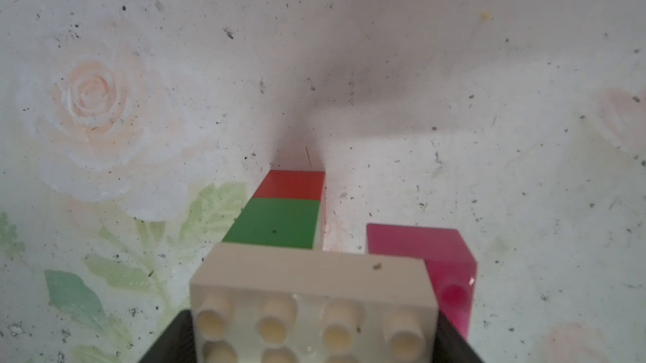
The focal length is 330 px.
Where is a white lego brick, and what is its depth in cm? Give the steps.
Position in the image: (305, 318)
Edges: (192, 310), (433, 340)
Apparent size = √((433 − 192)² + (340 − 310)²) = 243 px
True size ≈ 5.9 cm
Depth = focal length × true size / apparent size = 330 × 5.9 / 243 = 8.0 cm
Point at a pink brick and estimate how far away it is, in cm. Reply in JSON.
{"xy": [445, 271], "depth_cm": 11.1}
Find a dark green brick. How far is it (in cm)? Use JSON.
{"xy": [281, 222], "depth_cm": 13.3}
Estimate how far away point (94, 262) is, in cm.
21.1
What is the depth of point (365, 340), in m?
0.08
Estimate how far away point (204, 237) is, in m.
0.20
